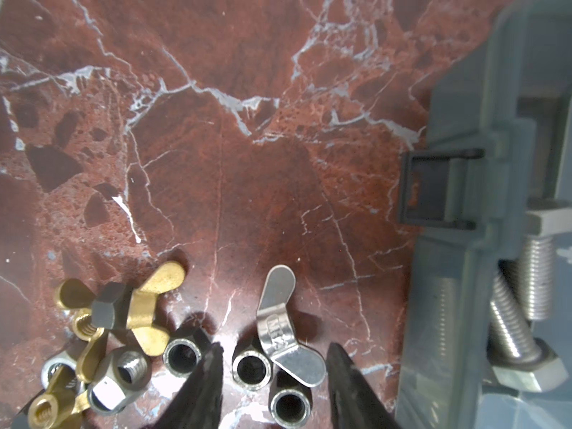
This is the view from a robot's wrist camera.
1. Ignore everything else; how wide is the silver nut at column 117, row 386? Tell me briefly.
Width-wise, the silver nut at column 117, row 386 comes in at 0.024 m.
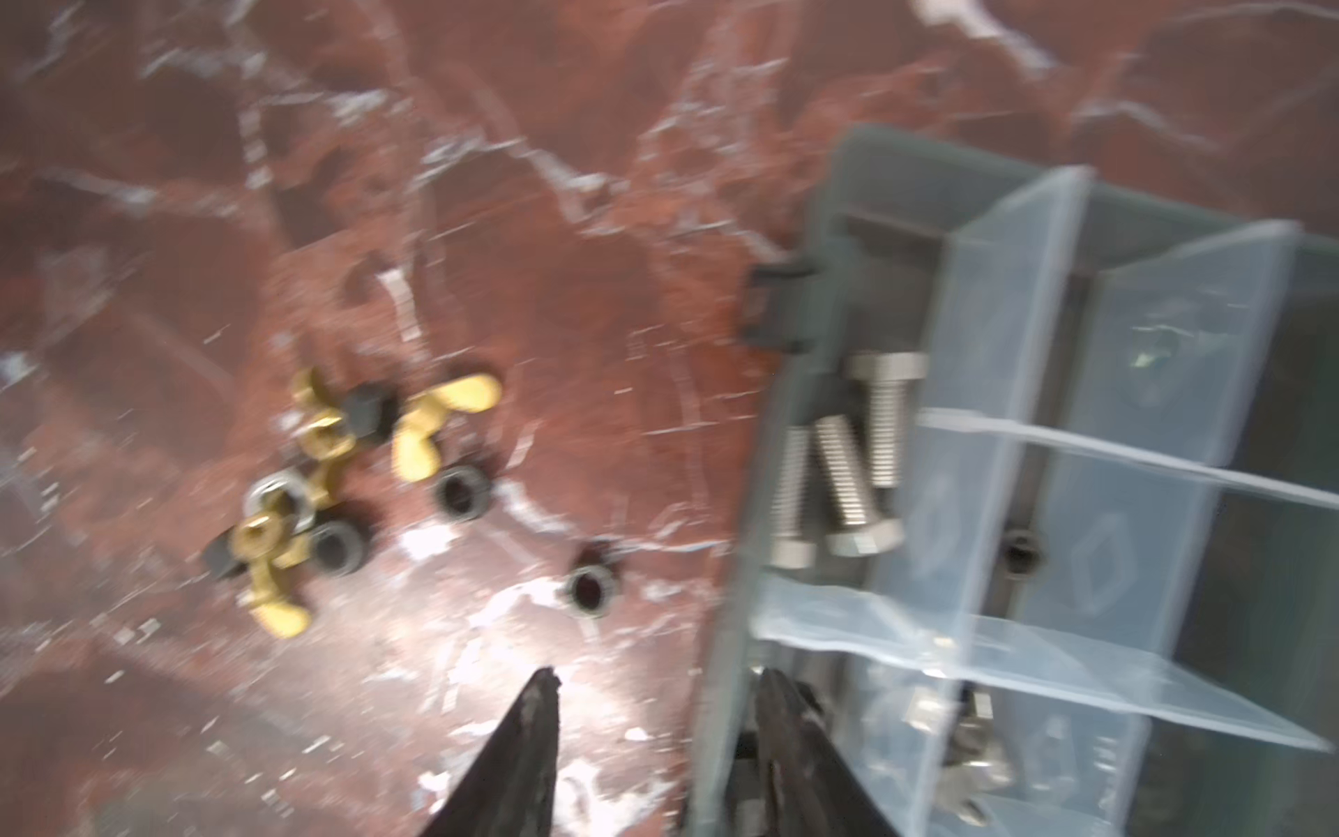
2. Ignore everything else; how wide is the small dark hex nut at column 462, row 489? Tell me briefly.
Width-wise, the small dark hex nut at column 462, row 489 comes in at 0.023 m.
